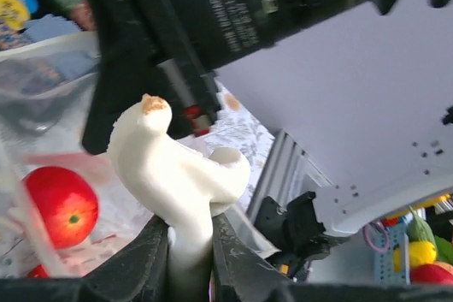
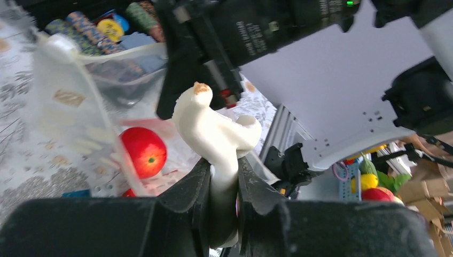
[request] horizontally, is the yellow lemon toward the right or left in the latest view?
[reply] Right
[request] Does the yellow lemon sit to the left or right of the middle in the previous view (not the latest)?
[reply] Right
